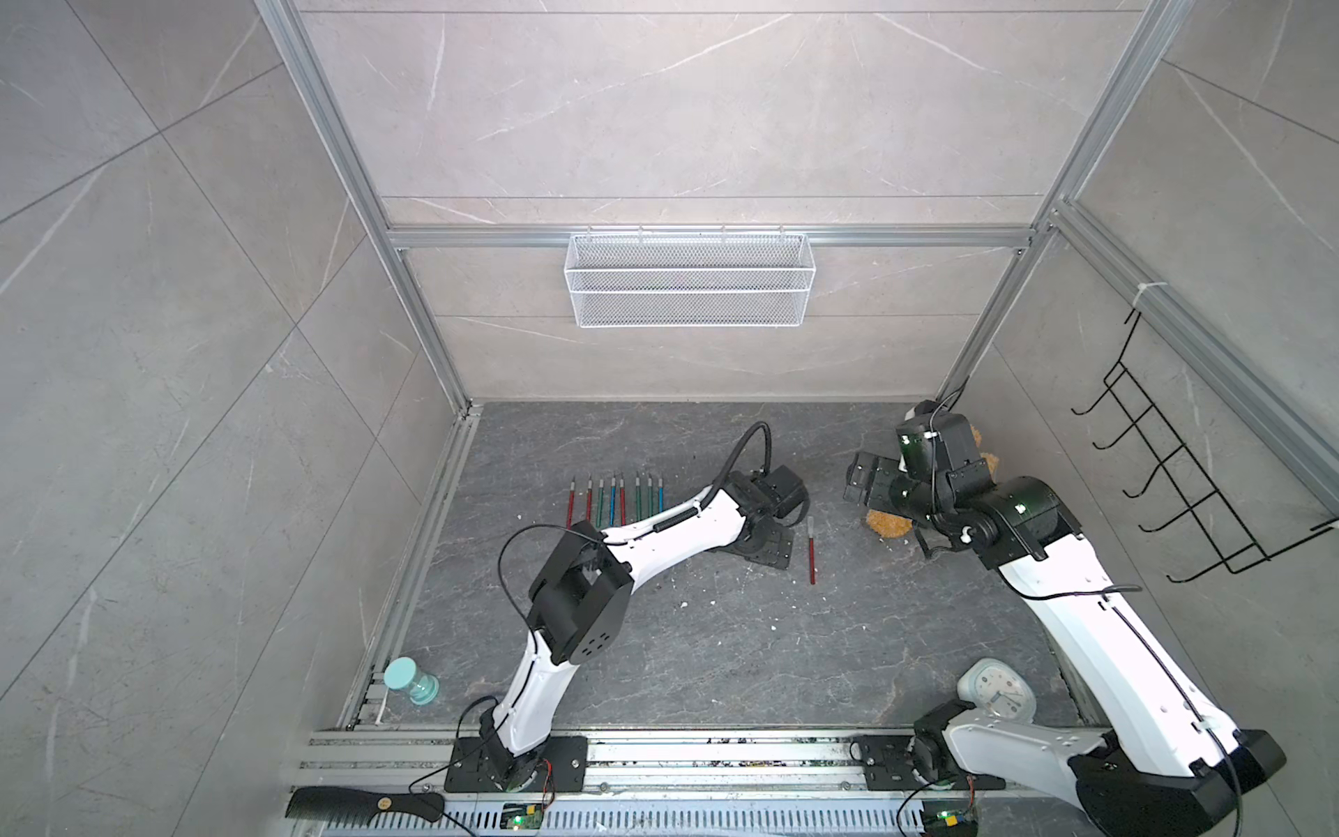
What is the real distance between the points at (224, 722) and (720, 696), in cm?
66.1
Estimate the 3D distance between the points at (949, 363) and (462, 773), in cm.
125.8
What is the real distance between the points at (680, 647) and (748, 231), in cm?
74.1
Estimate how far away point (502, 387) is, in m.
1.243
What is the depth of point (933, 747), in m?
0.656
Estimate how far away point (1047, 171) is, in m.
0.868
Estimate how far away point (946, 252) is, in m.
0.989
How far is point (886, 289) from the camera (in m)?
1.044
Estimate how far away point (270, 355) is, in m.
0.699
